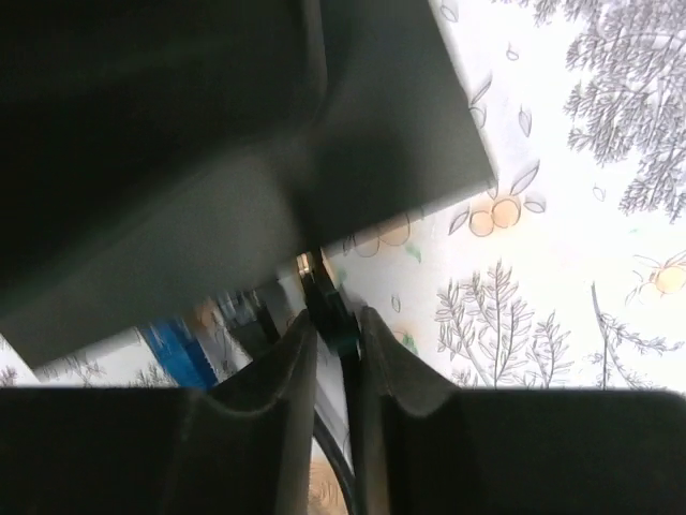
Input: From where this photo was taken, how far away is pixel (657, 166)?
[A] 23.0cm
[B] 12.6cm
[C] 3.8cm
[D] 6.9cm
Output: [B]
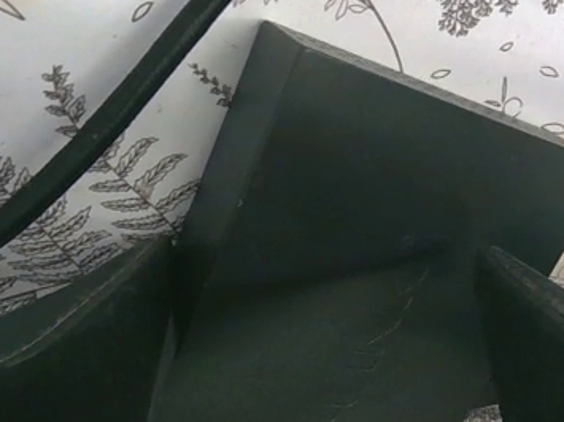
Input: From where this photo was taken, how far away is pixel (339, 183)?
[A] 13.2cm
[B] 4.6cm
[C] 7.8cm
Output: [A]
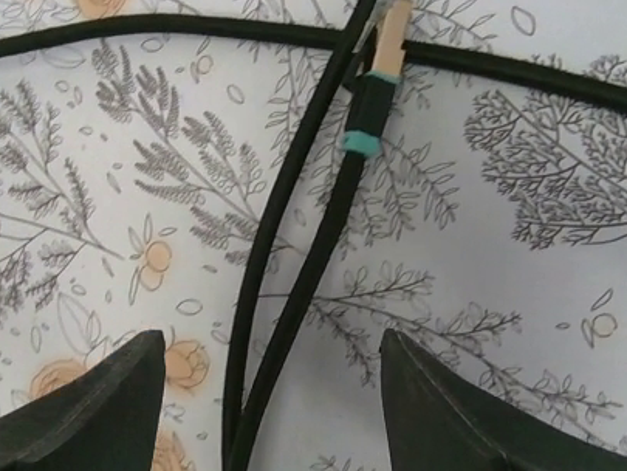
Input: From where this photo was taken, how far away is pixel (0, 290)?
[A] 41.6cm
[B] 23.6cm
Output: [B]
